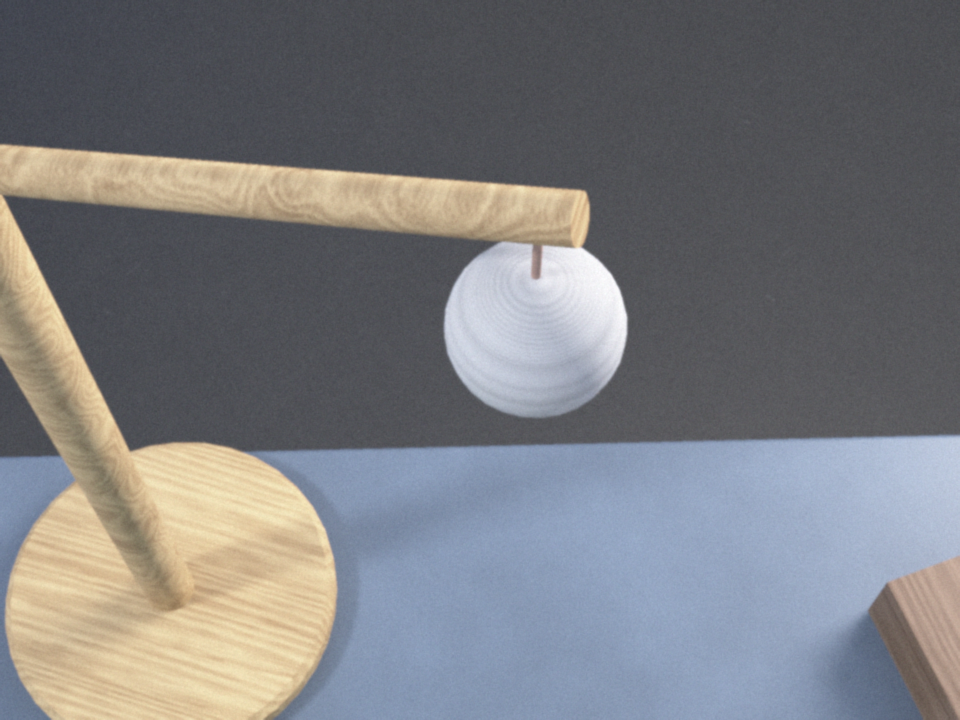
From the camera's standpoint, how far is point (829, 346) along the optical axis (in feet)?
5.181

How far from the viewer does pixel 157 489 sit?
61.3 centimetres

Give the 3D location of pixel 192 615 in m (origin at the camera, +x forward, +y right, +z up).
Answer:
(0.587, -0.114, -0.102)

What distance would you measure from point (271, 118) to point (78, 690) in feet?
4.022

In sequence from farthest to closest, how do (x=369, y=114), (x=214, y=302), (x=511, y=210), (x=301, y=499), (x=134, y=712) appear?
(x=369, y=114) > (x=214, y=302) > (x=301, y=499) > (x=134, y=712) > (x=511, y=210)

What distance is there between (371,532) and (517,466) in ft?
0.225

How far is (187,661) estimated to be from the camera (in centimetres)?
57.8

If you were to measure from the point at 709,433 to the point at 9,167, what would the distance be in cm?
125.8

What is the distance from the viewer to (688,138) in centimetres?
171.0

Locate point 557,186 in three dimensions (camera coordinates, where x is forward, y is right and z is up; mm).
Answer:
(1678, 88, 197)

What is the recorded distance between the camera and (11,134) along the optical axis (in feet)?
5.622

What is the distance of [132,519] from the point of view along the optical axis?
1.663 ft

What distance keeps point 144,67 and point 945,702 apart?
1.419m

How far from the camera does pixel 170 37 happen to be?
1.783 m

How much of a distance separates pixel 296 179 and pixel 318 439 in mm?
1239

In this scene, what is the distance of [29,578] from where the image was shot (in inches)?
23.40

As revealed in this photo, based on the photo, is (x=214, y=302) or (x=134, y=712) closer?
(x=134, y=712)

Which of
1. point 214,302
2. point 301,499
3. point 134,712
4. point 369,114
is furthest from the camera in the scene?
point 369,114

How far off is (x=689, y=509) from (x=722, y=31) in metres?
1.268

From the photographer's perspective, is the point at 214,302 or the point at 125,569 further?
the point at 214,302

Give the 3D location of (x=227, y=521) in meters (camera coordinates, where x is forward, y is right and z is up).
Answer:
(0.606, -0.104, -0.066)

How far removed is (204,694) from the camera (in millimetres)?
572

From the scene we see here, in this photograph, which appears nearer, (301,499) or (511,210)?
(511,210)
